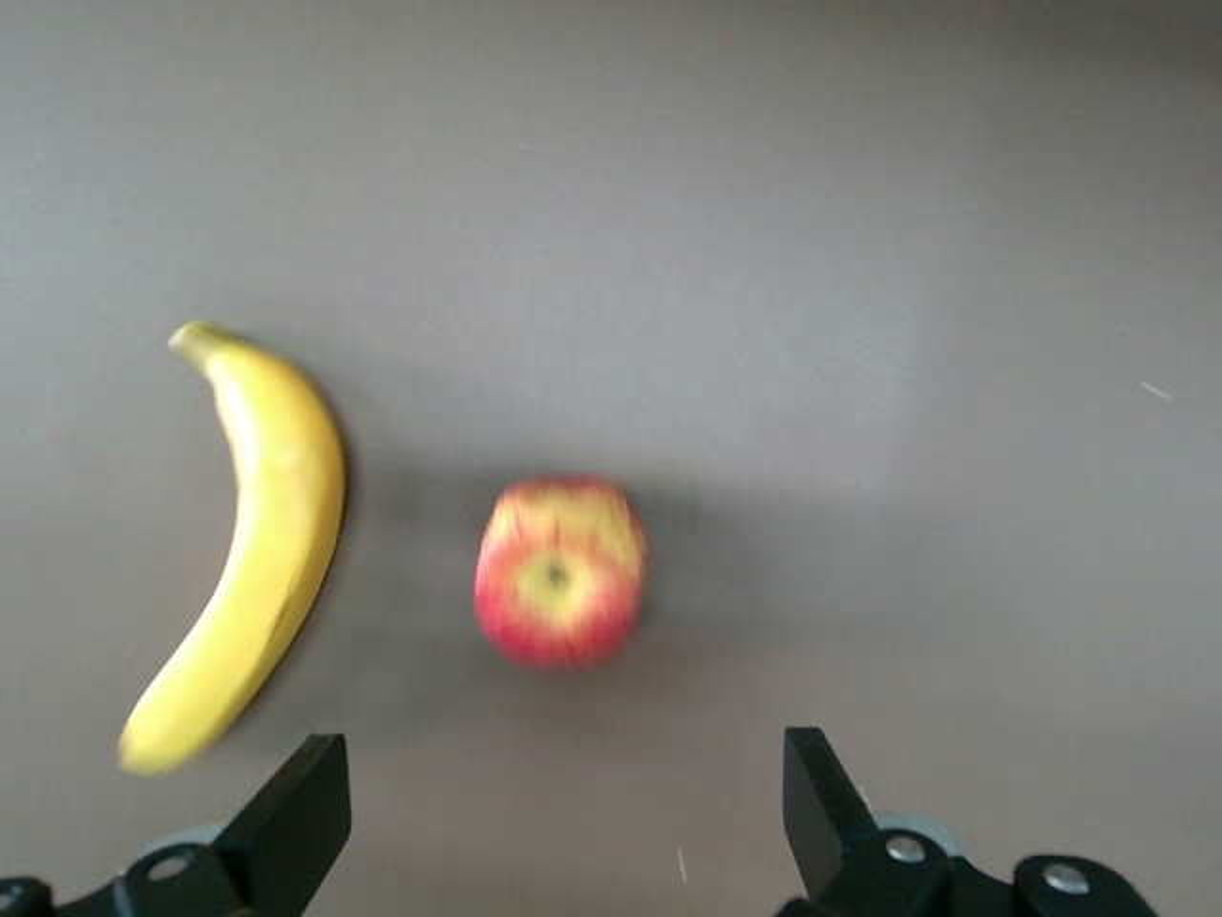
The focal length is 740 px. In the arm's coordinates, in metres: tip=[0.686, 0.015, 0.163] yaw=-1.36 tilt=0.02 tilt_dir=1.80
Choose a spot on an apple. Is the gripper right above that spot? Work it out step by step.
Apple: pixel (562, 549)
Going straight down, the gripper lands at: (597, 601)
Error right in the picture ~ -0.013 m
Error up in the picture ~ 0.020 m
Picture right, in the arm's axes = (cos(yaw), sin(yaw)) = (cos(-1.36), sin(-1.36)) = (0.209, -0.978)
Picture up, in the arm's axes = (-sin(yaw), cos(yaw)) = (0.978, 0.209)
Move = error right * picture right + error up * picture up = -0.013 * (0.209, -0.978) + 0.020 * (0.978, 0.209) = (0.017, 0.017) m
Goal = tip + move = (0.686, 0.015) + (0.017, 0.017) = (0.703, 0.032) m
Distance to move = sqrt(0.017**2 + 0.017**2) = 0.024 m
Lined up (within 0.02 m)? 0.024 >= 0.02, so no
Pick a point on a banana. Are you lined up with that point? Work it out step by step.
Banana: pixel (277, 425)
Going straight down, the gripper lands at: (597, 601)
Error right in the picture ~ -0.130 m
Error up in the picture ~ 0.069 m
Picture right, in the arm's axes = (cos(yaw), sin(yaw)) = (cos(-1.36), sin(-1.36)) = (0.209, -0.978)
Picture up, in the arm's axes = (-sin(yaw), cos(yaw)) = (0.978, 0.209)
Move = error right * picture right + error up * picture up = -0.130 * (0.209, -0.978) + 0.069 * (0.978, 0.209) = (0.040, 0.142) m
Goal = tip + move = (0.686, 0.015) + (0.040, 0.142) = (0.726, 0.157) m
Distance to move = sqrt(0.040**2 + 0.142**2) = 0.148 m
Lined up (within 0.02 m)? 0.148 >= 0.02, so no
